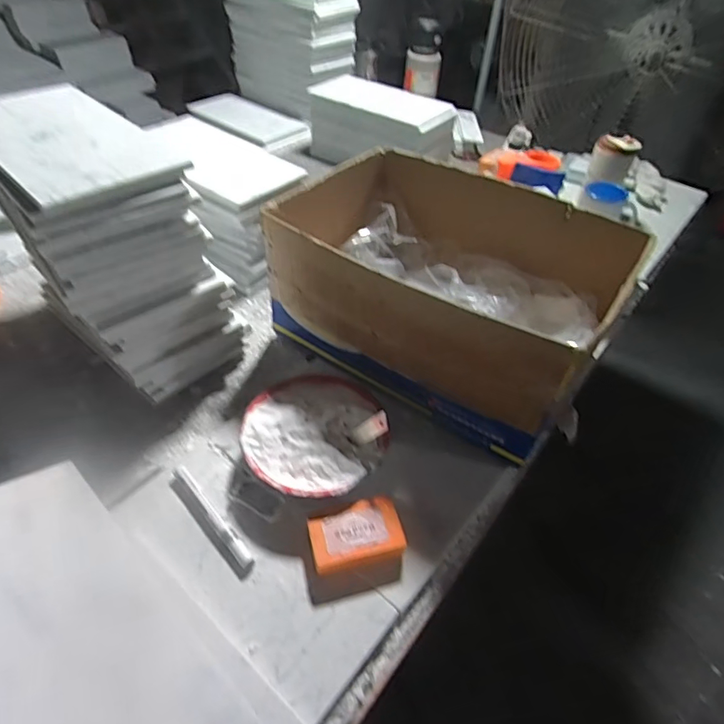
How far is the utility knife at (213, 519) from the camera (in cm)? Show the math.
Opposite edges: (173, 471), (250, 573)
Real size across the line of sight: about 13.7 cm
Size in pixels = sqrt((250 - 173)^2 + (573 - 471)^2) = 128 px
Focal length: about 490 px
Distance from the camera = focal length * real size / size in pixels = 490 * 13.7 / 128 = 52.4 cm
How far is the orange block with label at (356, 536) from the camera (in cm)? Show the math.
Opposite edges: (310, 548), (401, 522)
Real size across the line of sight: about 9.8 cm
Size in pixels = sqrt((401 - 310)^2 + (548 - 522)^2) = 95 px
Distance from the camera = focal length * real size / size in pixels = 490 * 9.8 / 95 = 50.5 cm
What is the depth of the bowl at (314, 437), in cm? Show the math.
Opposite edges: (239, 436), (387, 436)
Real size across the line of sight: about 17.6 cm
Size in pixels = 387 - 239 = 148 px
Distance from the camera = focal length * real size / size in pixels = 490 * 17.6 / 148 = 58.3 cm
